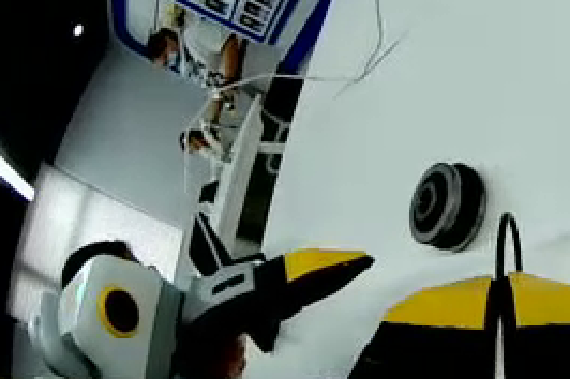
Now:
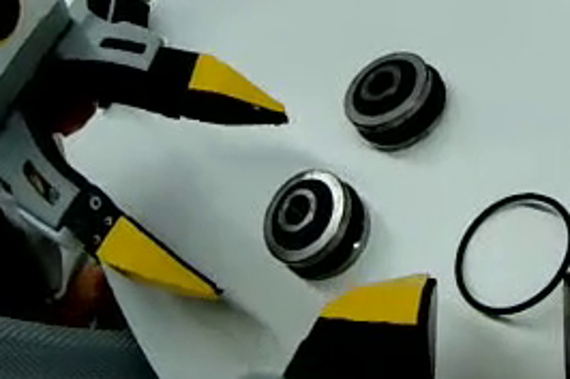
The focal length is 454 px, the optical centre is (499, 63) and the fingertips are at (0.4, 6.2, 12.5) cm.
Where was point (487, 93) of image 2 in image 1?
[514, 160]
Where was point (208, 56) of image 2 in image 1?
[294, 252]
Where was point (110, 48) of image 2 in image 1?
[220, 291]
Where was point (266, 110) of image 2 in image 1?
[354, 261]
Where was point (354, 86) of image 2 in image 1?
[411, 216]
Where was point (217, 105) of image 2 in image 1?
[318, 282]
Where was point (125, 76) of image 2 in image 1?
[241, 304]
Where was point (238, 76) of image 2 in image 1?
[321, 250]
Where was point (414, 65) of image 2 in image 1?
[441, 171]
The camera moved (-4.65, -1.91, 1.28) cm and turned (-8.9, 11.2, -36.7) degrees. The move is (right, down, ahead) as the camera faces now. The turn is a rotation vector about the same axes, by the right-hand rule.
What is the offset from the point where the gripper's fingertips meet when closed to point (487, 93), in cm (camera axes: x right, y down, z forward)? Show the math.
Same point in image 1: (514, 160)
Lens distortion: small
With the camera's turn undone = (514, 160) rotated by (8.9, -11.2, 36.7) degrees = (391, 56)
Disparity in x = 391 - 487 = -96 px
Pixels from centre = 391 - 499 = -108 px
Depth = (focal length × move right - pixels from centre × move ahead) / disparity = (454 × (-4.65) - (-108) × 1.28) / (-96) = (-2111.1 - (-138.24)) / (-96) = -1972.86 / (-96) = 20.6 cm
Right of the camera = (x - centre x) × depth / focal length = (487 - 499) × 20.6 / 454 = -0.5 cm
Down from the camera = (y - centre y) × depth / focal length = (93 - 63) × 20.6 / 454 = 1.4 cm
Offset = (right, down, depth) - fingertips = (-0.5, 1.4, 20.6) - (0.4, 6.2, 12.5) = (-0.9, -4.8, 8.1) cm
If I closed now, would that point be between the fingertips? no
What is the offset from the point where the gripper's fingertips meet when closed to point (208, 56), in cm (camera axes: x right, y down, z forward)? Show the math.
Same point in image 1: (294, 252)
Lens distortion: too large to triangulate
Estimated depth ≈ 17.3 cm
Right of the camera ≈ -13.0 cm
Down from the camera ≈ -0.3 cm
Offset = (right, down, depth) - fingertips = (-13.0, -0.3, 17.3) - (0.4, 6.2, 12.5) = (-13.4, -6.5, 4.8) cm
If I closed now, would that point be between the fingertips? no
